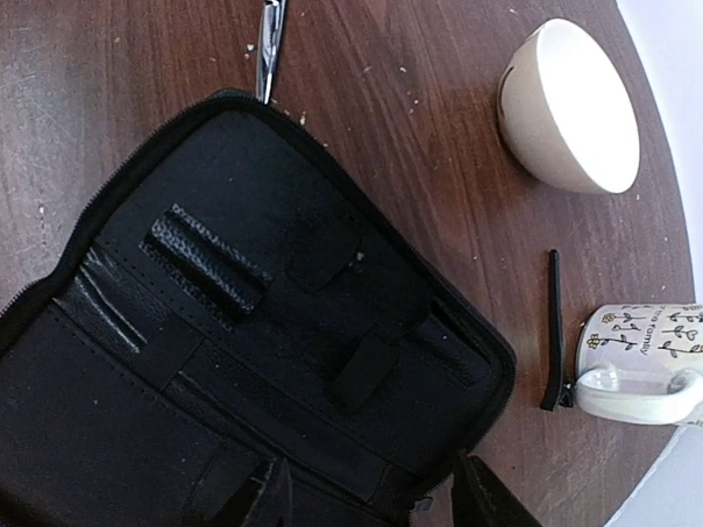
Operator: how far is it pixel (538, 474) to the open black case at (256, 340)
Round it.
Robot: 24 cm.
Operator: What depth does the camera see pixel (58, 420) at? Round it.
Robot: 12 cm.
Operator: distance from pixel (58, 420) to pixel (428, 404)? Round it.
Robot: 17 cm.
Operator: Which one is closer up, pixel (701, 354) or pixel (598, 342)?
Robot: Pixel (701, 354).
Operator: What's the depth to the open black case at (256, 340)? Round it.
Robot: 16 cm.
Operator: What's the depth to pixel (303, 279)? Round it.
Robot: 17 cm.
Operator: Okay, pixel (538, 474) versus pixel (428, 404): which one's closer to the camera?
Robot: Pixel (428, 404).
Operator: Need depth of pixel (383, 332) from the camera. Round it.
Robot: 18 cm.
